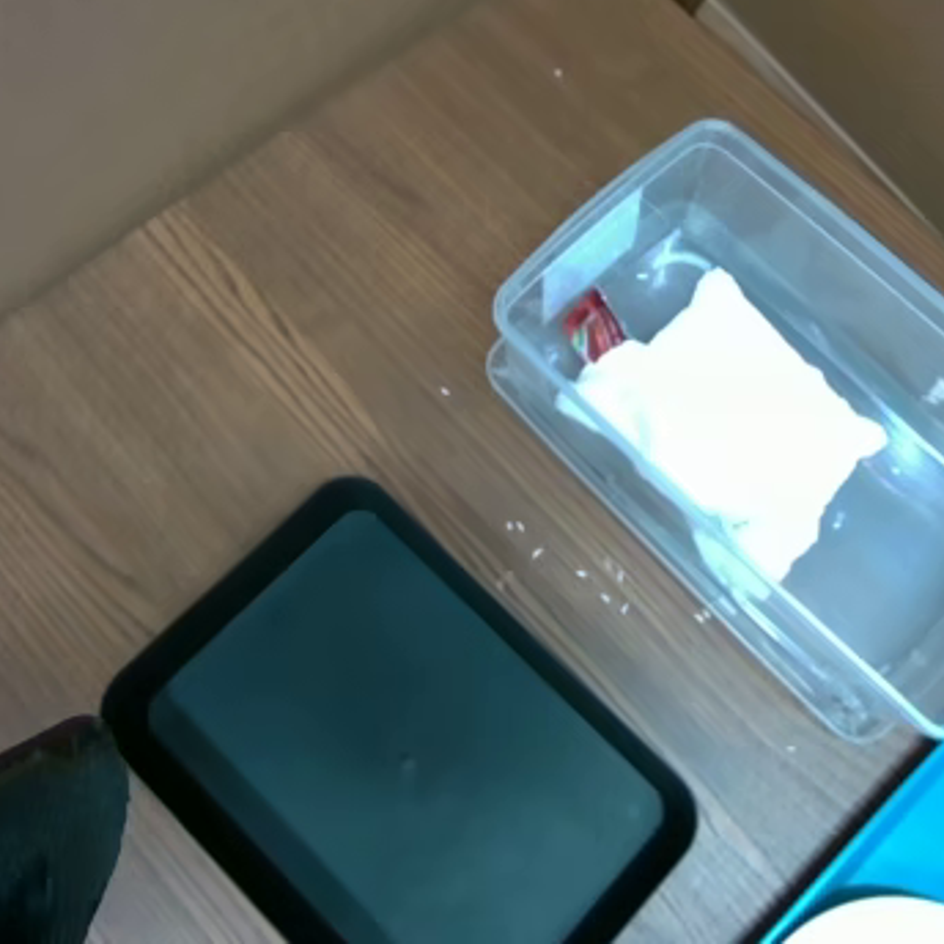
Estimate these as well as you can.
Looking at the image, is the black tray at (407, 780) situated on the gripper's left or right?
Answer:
Left.
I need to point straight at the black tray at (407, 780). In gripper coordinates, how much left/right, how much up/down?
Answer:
8.0cm to the left and 29.8cm down.
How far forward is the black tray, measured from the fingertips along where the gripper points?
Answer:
Approx. 28.3cm.
